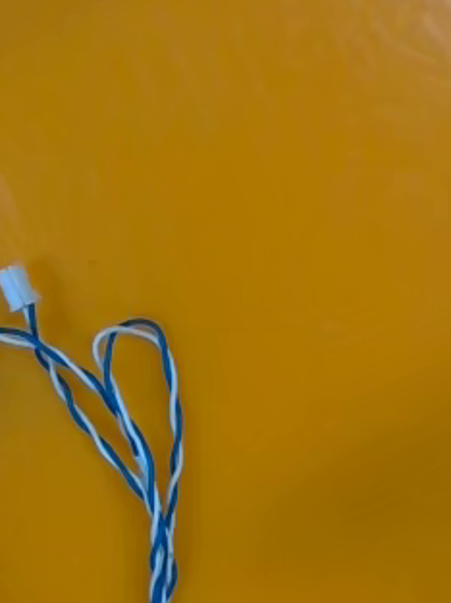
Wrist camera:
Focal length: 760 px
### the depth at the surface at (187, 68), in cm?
Approximately 14.7 cm.

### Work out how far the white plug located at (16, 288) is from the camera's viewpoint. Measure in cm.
Looks like 14.4 cm.

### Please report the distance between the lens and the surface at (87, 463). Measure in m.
Maybe 0.159 m.

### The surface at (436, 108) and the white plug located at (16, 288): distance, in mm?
About 85 mm, straight-line.

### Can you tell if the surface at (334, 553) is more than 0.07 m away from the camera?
Yep

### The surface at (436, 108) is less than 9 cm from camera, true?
Nope

